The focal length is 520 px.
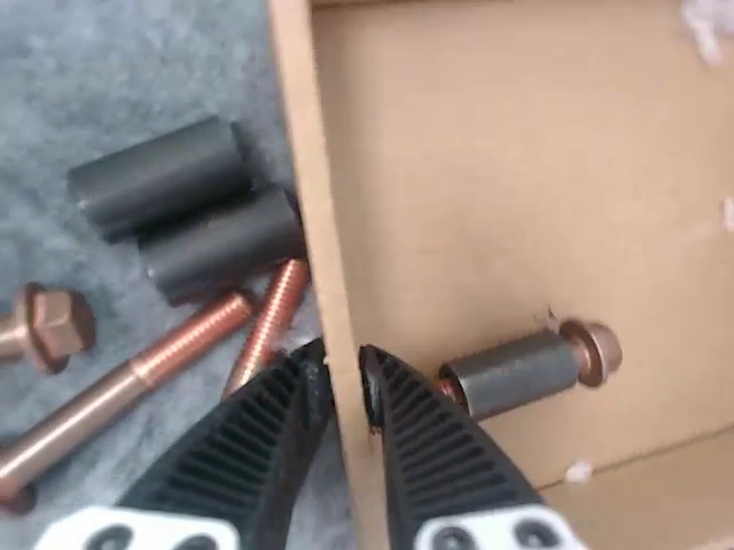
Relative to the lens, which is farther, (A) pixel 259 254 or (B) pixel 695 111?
(B) pixel 695 111

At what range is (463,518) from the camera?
7.5 cm

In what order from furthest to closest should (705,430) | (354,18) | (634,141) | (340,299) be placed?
(705,430), (634,141), (354,18), (340,299)

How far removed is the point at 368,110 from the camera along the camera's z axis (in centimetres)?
13.7

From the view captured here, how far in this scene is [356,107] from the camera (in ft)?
0.446

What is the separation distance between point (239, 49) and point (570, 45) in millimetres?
95

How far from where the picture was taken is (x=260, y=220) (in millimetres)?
121

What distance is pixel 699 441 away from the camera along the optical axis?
189 mm

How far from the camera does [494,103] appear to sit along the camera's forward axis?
0.148m

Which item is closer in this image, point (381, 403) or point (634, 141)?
point (381, 403)

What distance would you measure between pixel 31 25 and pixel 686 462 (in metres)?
0.227

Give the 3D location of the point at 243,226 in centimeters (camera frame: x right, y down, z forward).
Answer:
(-3.1, -1.1, 12.0)

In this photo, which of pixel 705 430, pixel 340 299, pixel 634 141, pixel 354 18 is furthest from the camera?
pixel 705 430

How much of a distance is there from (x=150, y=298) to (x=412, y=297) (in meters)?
0.069

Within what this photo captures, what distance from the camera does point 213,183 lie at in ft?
0.388

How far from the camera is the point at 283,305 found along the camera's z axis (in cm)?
13.2

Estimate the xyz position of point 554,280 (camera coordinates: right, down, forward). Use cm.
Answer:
(5.5, 0.1, 16.2)

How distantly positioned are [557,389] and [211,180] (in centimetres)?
10.5

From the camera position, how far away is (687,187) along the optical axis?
174mm

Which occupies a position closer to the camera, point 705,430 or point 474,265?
point 474,265

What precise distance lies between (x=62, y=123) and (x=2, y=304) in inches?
1.69

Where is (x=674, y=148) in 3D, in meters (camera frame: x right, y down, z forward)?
(0.097, -0.042, 0.170)

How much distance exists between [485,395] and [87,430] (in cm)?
9.6
